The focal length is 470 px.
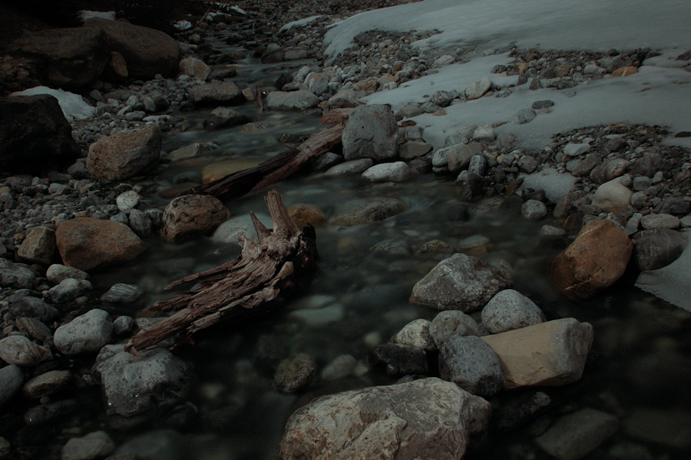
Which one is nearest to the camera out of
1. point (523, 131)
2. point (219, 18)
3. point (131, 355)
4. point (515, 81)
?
point (131, 355)

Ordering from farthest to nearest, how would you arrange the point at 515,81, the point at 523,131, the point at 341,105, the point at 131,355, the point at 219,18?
1. the point at 219,18
2. the point at 341,105
3. the point at 515,81
4. the point at 523,131
5. the point at 131,355

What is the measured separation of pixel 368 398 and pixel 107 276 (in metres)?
2.04

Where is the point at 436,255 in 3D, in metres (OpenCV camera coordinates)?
(0.57, 0.16, 2.95)

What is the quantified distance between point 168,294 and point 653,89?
3.86m

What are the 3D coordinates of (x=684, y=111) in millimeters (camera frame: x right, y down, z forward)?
(2285, -792, 3343)

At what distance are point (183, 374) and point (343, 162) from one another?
8.97 ft

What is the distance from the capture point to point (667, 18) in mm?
4990

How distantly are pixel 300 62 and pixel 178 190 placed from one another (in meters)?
5.87

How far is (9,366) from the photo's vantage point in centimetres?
204

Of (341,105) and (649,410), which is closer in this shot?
(649,410)

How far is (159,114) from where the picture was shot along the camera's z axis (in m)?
6.40

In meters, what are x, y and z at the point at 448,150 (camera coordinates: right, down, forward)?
(0.86, -0.66, 4.02)

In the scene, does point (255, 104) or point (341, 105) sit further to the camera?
point (255, 104)

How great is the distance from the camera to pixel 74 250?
2886mm

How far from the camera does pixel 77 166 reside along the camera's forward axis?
4.33 meters

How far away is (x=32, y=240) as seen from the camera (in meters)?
2.92

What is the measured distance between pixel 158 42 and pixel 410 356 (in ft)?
25.4

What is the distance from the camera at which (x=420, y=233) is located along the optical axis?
323 cm

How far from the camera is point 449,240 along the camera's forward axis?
3130mm

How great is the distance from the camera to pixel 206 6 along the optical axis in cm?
1535

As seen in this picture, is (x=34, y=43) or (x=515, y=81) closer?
(x=515, y=81)

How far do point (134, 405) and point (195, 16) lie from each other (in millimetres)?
14147
